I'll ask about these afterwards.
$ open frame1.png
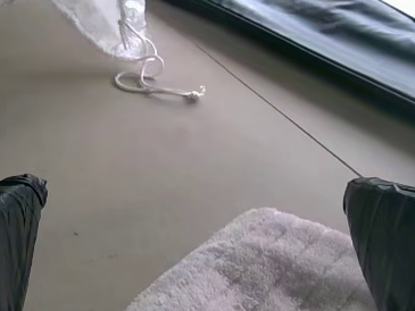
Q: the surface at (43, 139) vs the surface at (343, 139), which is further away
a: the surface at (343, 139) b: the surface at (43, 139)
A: a
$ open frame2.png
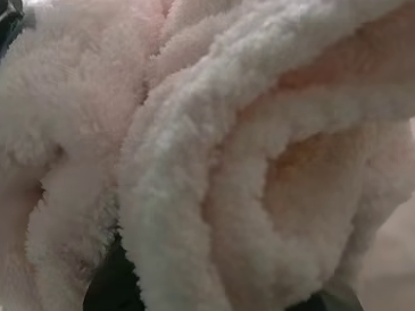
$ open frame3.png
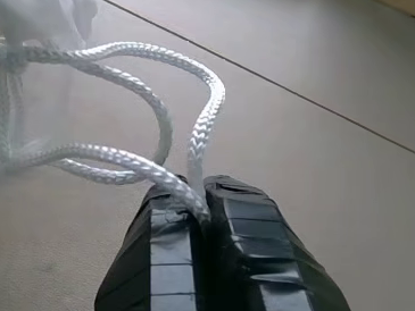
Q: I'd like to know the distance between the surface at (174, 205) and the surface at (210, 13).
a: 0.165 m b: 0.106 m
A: a
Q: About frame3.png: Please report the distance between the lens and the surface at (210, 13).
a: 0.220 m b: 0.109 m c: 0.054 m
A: a
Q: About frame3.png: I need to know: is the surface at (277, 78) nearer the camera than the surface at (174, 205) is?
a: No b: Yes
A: a
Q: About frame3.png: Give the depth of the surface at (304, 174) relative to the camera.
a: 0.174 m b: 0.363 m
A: a
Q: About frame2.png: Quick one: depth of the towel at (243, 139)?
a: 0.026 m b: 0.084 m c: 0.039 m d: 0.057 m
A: d
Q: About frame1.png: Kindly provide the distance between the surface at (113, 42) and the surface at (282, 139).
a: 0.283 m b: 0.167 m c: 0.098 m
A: b
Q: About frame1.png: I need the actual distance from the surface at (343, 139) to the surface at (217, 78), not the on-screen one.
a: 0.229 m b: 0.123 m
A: b
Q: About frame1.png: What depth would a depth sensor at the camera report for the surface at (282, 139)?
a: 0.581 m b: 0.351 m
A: b
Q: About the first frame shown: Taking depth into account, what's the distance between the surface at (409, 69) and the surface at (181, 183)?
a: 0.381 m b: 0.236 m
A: b
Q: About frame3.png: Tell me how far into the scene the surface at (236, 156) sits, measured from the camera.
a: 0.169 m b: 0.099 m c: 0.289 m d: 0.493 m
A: a
